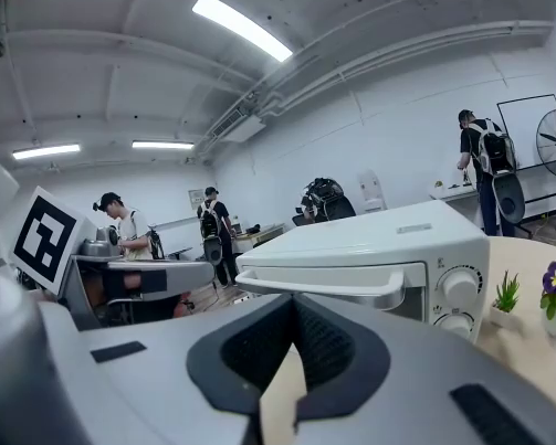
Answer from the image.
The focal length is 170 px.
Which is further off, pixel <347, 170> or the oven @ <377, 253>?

Pixel <347, 170> is more distant.

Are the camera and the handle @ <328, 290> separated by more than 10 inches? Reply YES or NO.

NO.

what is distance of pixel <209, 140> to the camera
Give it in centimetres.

About 364.5 centimetres.

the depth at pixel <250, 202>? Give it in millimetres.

Its depth is about 4104 millimetres.

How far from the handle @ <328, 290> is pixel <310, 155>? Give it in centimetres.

Somewhere around 305.3 centimetres.

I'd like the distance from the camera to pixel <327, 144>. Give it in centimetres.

Maybe 262.4 centimetres.

